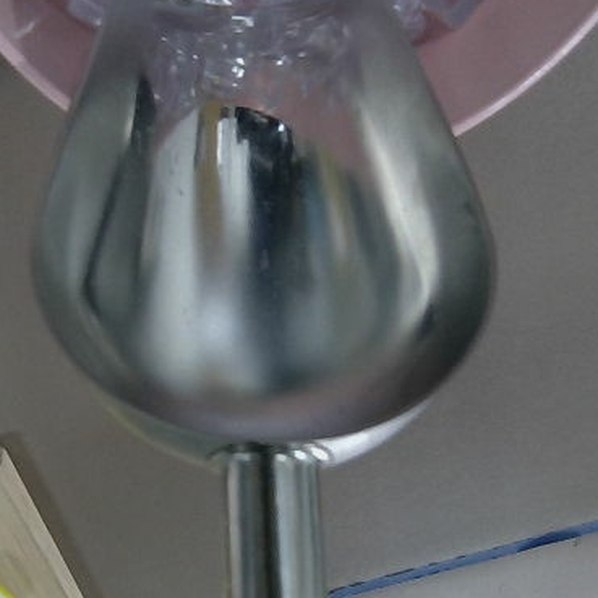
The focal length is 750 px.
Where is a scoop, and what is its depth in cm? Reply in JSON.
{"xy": [264, 268], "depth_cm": 13.2}
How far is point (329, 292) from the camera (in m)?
0.13
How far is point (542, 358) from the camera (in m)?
0.39
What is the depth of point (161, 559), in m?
0.43
